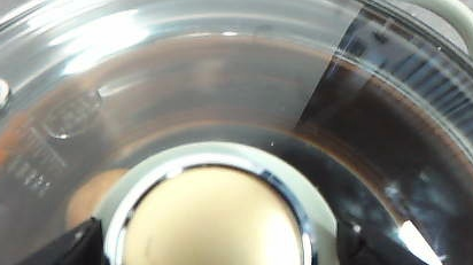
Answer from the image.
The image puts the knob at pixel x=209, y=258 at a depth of 119 mm.
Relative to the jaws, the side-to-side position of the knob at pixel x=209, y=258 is 2 mm to the left.
